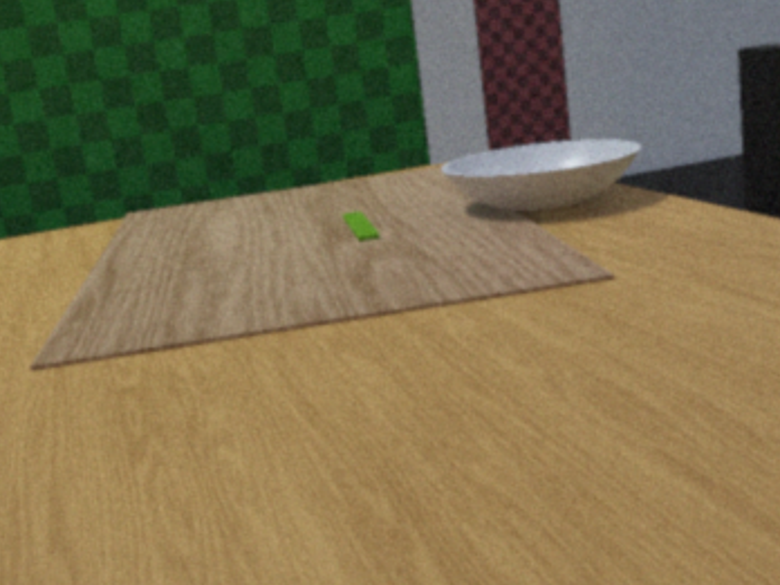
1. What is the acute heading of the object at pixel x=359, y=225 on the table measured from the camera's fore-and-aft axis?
7°
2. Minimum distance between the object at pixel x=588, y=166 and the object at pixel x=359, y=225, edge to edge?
0.07 m
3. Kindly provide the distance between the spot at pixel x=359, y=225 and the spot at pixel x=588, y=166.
0.17 m
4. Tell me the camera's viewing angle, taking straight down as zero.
76°
